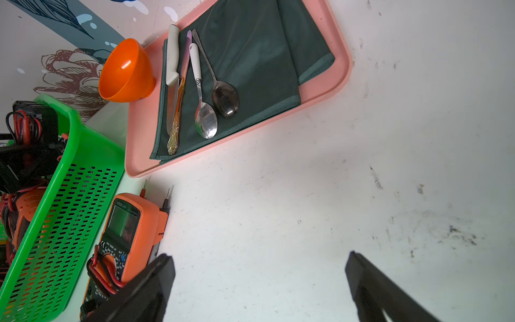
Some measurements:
Q1. Which way should the camera pan to push the orange bowl at pixel (x=124, y=67) out of the frame as quickly as possible: left or right?
A1. Right.

Q2. If you stood in front of the camera, facing it, which way, right or left, would you turn your head to look straight at the green basket at pixel (x=56, y=245)?
A2. Right.

